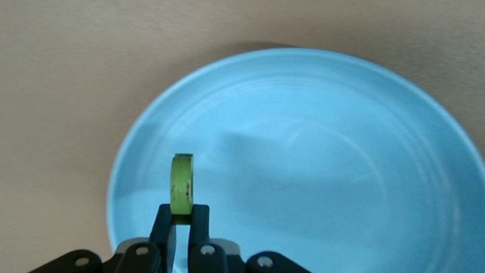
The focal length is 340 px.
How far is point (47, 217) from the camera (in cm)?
24.0
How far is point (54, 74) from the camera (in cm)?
21.7
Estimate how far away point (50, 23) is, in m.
0.21
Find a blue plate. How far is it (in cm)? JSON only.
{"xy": [344, 157], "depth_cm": 19.0}
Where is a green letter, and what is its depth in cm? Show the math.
Pixel: (182, 184)
Edges: (181, 153), (181, 220)
Size in the image = 220 - 153 = 67 px
True size ≈ 2.9 cm
Depth = focal length · true size / size in the image = 340 · 2.9 / 67 = 14.7 cm
